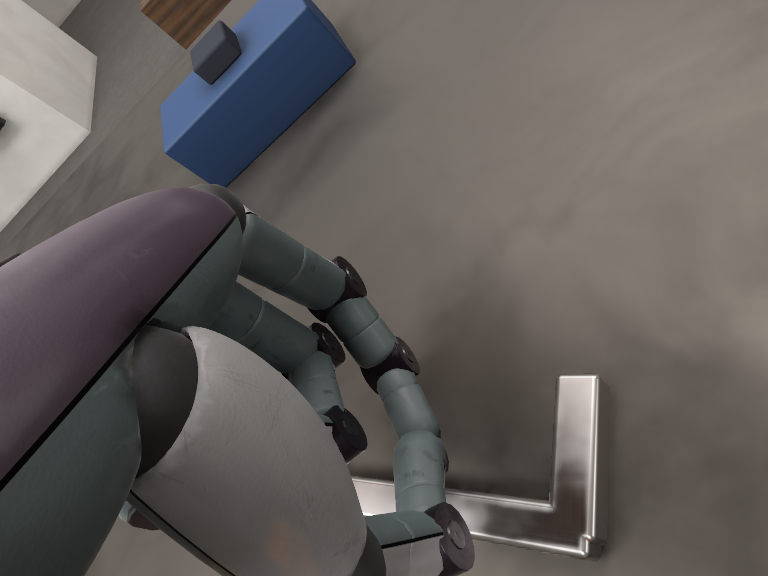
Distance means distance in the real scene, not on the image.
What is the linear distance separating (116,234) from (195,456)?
0.127 ft

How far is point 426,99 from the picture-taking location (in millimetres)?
278

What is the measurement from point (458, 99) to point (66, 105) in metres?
4.14

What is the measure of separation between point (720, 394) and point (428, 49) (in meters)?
0.22

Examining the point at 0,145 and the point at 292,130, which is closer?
the point at 292,130

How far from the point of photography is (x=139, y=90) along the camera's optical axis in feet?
11.27

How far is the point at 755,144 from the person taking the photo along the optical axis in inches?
6.73

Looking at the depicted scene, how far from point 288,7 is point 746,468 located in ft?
0.99

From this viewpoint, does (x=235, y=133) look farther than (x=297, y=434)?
Yes

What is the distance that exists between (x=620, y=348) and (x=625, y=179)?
0.06 m

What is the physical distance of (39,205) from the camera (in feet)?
12.04

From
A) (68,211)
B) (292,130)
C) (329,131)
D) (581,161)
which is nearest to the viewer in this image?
(581,161)

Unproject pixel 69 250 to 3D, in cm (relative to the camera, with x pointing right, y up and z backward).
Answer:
(-4.7, 0.6, -8.4)

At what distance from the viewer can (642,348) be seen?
0.542 ft

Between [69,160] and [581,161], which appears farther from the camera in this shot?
[69,160]

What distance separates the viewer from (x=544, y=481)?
16.6 centimetres

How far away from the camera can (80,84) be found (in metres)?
3.97

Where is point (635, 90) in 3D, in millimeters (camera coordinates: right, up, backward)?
(92, 73, -206)

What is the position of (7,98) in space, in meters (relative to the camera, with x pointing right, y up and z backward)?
(-2.280, 1.147, -3.388)

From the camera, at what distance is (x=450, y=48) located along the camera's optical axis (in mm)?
284

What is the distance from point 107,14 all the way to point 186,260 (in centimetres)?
590.3

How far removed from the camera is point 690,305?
0.16m

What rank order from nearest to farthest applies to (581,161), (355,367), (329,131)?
(581,161)
(355,367)
(329,131)
